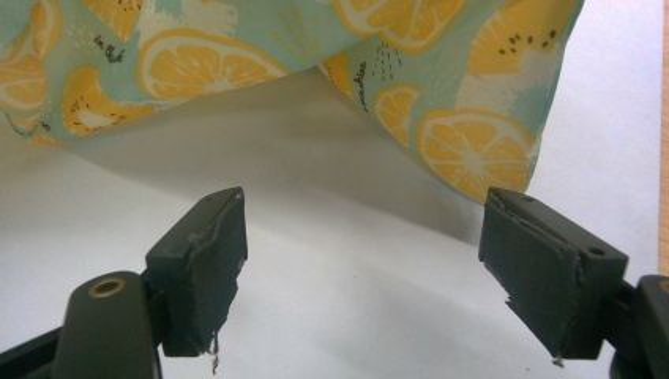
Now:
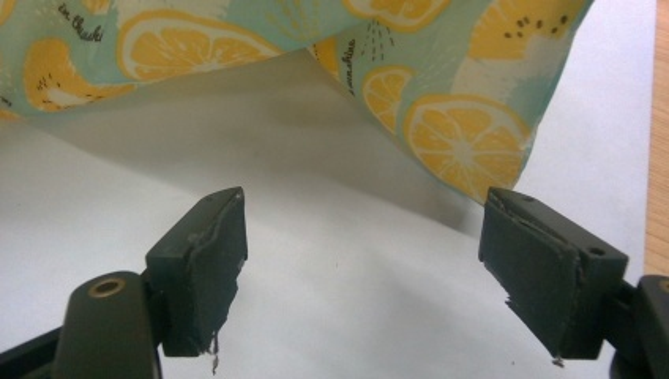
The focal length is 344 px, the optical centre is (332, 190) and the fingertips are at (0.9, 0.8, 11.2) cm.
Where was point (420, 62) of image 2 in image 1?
[426, 80]
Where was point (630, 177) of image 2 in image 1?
[641, 186]
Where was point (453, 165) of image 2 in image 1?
[465, 174]
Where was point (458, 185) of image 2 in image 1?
[472, 193]
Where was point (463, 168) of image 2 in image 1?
[474, 176]
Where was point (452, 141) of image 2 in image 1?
[461, 152]
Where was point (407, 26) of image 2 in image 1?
[413, 47]
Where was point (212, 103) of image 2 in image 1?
[232, 123]
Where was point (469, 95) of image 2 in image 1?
[472, 109]
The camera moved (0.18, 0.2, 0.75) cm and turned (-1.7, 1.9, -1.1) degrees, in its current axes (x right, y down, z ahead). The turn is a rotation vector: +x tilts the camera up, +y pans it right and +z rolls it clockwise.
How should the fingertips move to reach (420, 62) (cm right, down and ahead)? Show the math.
Match in image 1: (426, 80)
Lens distortion: small
With the camera's turn undone = (426, 80) rotated by (1.7, -1.9, 1.1) degrees = (417, 71)
Parallax in y = 71 - 62 = 9 px, too small to triangulate
Depth by eye: about 12.2 cm
Right of the camera = (x - centre x) * depth / focal length = (420 - 332) * 12.2 / 344 = 3.1 cm
Down from the camera = (y - centre y) * depth / focal length = (62 - 190) * 12.2 / 344 = -4.5 cm
From the fingertips = (right, down, depth) - fingertips = (3.1, -4.5, 12.2) - (0.9, 0.8, 11.2) = (2.2, -5.3, 1.0) cm
Would closing now pinch that exact spot? no
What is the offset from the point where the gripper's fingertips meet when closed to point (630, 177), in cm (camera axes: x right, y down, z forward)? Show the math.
Match in image 1: (641, 186)
Lens distortion: small
With the camera's turn undone = (641, 186) rotated by (1.7, -1.9, 1.1) degrees = (621, 182)
Parallax in x = 621 - 630 = -9 px, too small to triangulate
Depth by eye: about 16.9 cm
Right of the camera: about 14.8 cm
Down from the camera: about -0.6 cm
From the fingertips = (right, down, depth) - fingertips = (14.8, -0.6, 16.9) - (0.9, 0.8, 11.2) = (13.9, -1.4, 5.7) cm
Would closing now pinch that exact spot? no
